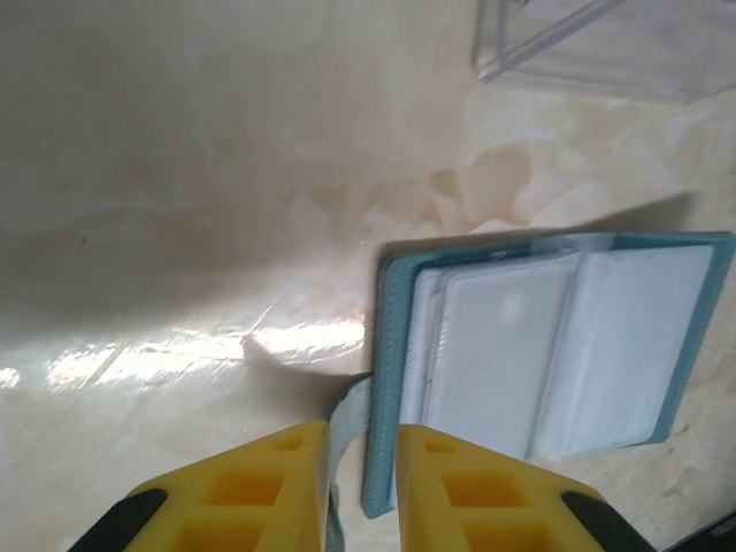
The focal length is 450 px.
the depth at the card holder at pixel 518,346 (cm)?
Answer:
Roughly 16.3 centimeters.
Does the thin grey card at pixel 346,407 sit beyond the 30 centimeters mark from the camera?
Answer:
No
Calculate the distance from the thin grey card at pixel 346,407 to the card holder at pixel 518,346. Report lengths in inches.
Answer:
Estimated: 2.6 inches.
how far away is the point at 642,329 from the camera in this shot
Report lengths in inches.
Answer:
Roughly 7.1 inches from the viewpoint.
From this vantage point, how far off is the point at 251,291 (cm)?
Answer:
Around 11.9 centimeters.
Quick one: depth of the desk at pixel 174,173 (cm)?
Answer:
That's 10.0 centimeters.
